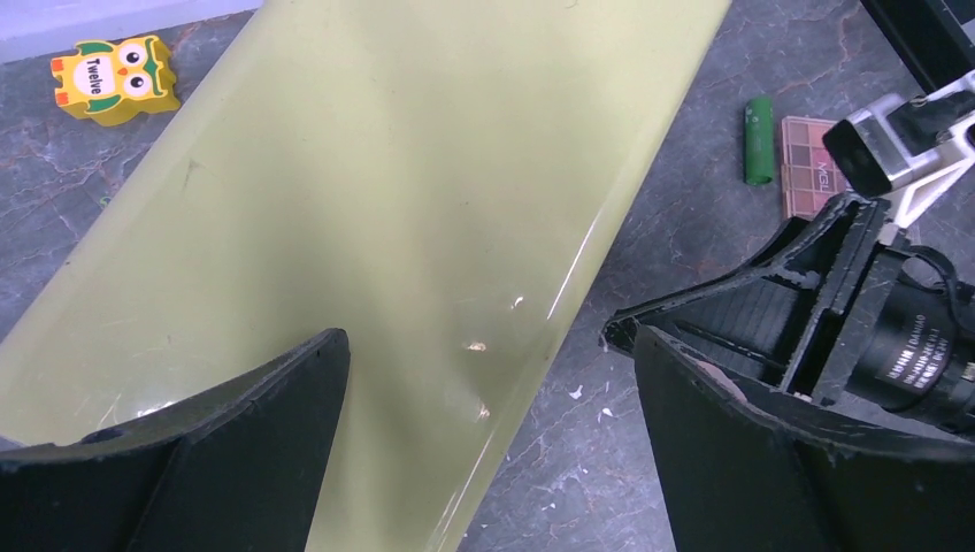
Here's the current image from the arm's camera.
Reading the objects left to right like words in a sentence, does the owl block @ (116, 75) come after or before the pink-brown palette @ (810, 167)?
A) after B) before
B
Would you be wrong to say the owl block @ (116, 75) is in neither the centre nor the left of the picture?
A) yes B) no
A
Suppose the image is a map with north at the top. Is the pink-brown palette @ (810, 167) north of the owl block @ (116, 75)?
A) no B) yes
A
